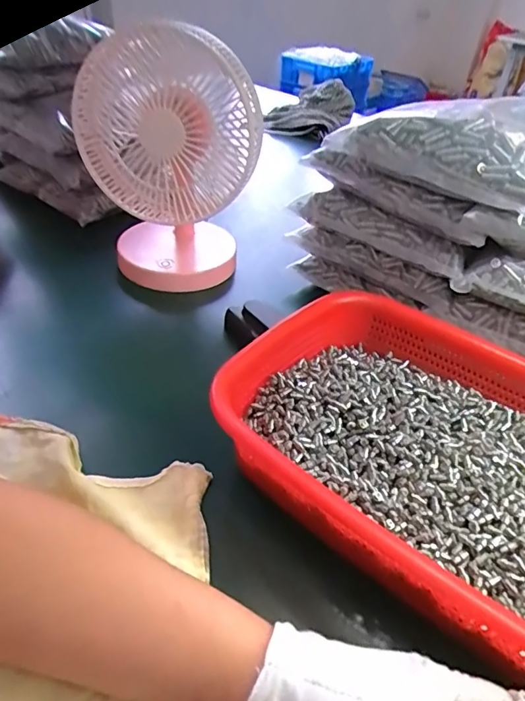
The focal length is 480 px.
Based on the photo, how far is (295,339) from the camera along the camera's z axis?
383 millimetres

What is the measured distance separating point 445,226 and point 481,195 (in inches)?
1.84

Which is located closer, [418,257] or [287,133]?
[418,257]

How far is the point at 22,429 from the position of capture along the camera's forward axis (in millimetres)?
343

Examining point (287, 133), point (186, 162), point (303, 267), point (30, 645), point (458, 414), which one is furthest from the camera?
point (287, 133)

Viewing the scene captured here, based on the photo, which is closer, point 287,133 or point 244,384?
point 244,384

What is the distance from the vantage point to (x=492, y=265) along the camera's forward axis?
1.305 feet

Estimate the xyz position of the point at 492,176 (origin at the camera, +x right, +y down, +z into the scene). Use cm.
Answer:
(17.0, -12.9, 35.4)

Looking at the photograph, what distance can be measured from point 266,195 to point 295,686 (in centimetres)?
101.9

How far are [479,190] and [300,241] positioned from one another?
0.673ft

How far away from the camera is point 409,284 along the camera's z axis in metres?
0.460

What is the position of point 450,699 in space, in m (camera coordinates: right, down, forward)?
(0.078, 0.144, 0.197)

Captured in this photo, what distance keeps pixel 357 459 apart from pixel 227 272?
302mm

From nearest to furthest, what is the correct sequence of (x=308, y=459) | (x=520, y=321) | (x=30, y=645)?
(x=30, y=645), (x=308, y=459), (x=520, y=321)

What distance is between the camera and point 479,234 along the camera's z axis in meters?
0.388

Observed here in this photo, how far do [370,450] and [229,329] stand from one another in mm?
224

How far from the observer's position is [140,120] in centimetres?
43.4

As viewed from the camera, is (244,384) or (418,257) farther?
(418,257)

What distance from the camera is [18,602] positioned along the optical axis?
21.2cm

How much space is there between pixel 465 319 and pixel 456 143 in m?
0.147

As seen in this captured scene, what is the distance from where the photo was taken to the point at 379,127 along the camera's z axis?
40.1 centimetres

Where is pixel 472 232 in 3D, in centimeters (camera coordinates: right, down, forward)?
(17.0, -9.5, 38.8)

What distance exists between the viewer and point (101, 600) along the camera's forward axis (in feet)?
0.710
